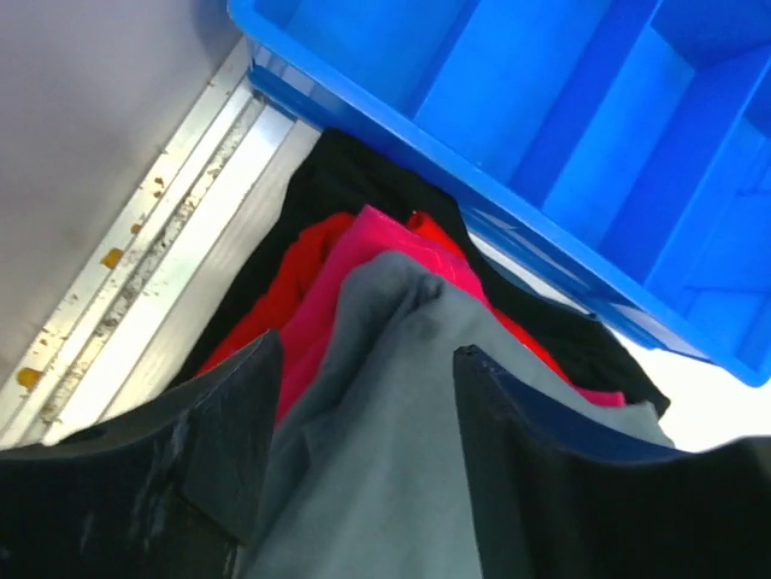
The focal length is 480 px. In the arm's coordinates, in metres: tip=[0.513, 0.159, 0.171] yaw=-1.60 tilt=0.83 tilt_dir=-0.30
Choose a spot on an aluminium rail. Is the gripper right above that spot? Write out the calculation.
Aluminium rail: pixel (158, 241)
Going straight down, the gripper lands at: (341, 334)
Offset right in the image ≈ -0.082 m
Offset up in the image ≈ 0.037 m
Image right, in the arm's axes = (cos(yaw), sin(yaw)) = (cos(-1.60), sin(-1.60)) = (-0.029, -1.000)
Image up, in the arm's axes = (-sin(yaw), cos(yaw)) = (1.000, -0.029)
Move = offset right × image right + offset up × image up = -0.082 × (-0.029, -1.000) + 0.037 × (1.000, -0.029) = (0.039, 0.081) m
Goal = tip + move = (0.513, 0.159) + (0.039, 0.081) = (0.552, 0.240) m
Length of the move = √(0.039² + 0.081²) = 0.090 m
Lined up (within 0.02 m)? 0.090 ≥ 0.02, so no
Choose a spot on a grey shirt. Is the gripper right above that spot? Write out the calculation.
Grey shirt: pixel (386, 411)
Going straight down, the gripper lands at: (341, 334)
Offset right in the image ≈ 0.012 m
Offset up in the image ≈ -0.026 m
Image right, in the arm's axes = (cos(yaw), sin(yaw)) = (cos(-1.60), sin(-1.60)) = (-0.029, -1.000)
Image up, in the arm's axes = (-sin(yaw), cos(yaw)) = (1.000, -0.029)
Move = offset right × image right + offset up × image up = 0.012 × (-0.029, -1.000) + (-0.026) × (1.000, -0.029) = (-0.026, -0.011) m
Goal = tip + move = (0.513, 0.159) + (-0.026, -0.011) = (0.487, 0.148) m
Length of the move = √((-0.026)² + (-0.011)²) = 0.028 m
Lined up (within 0.02 m)? 0.028 ≥ 0.02, so no
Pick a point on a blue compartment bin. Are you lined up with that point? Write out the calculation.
Blue compartment bin: pixel (542, 121)
Going straight down, the gripper lands at: (341, 334)
Offset right in the image ≈ 0.156 m
Offset up in the image ≈ 0.113 m
Image right, in the arm's axes = (cos(yaw), sin(yaw)) = (cos(-1.60), sin(-1.60)) = (-0.029, -1.000)
Image up, in the arm's axes = (-sin(yaw), cos(yaw)) = (1.000, -0.029)
Move = offset right × image right + offset up × image up = 0.156 × (-0.029, -1.000) + 0.113 × (1.000, -0.029) = (0.108, -0.159) m
Goal = tip + move = (0.513, 0.159) + (0.108, -0.159) = (0.621, 0.000) m
Length of the move = √(0.108² + (-0.159)²) = 0.192 m
Lined up (within 0.02 m)? 0.192 ≥ 0.02, so no
